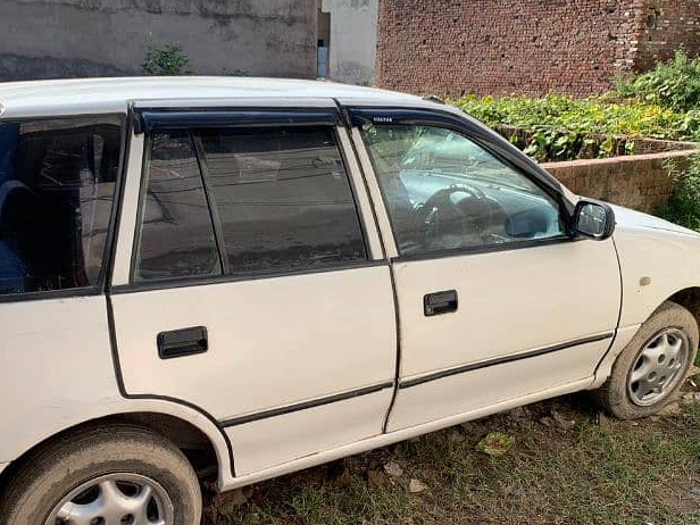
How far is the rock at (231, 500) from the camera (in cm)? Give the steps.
Endpoints: (216, 506), (247, 496)
Physical span ≈ 14.9 cm
Span in the image = √((247 - 216)² + (506 - 496)²) = 33 px
Focal length ≈ 690 px
Distance from the camera = focal length · physical span / span in the image = 690 · 14.9 / 33 = 311.5 cm
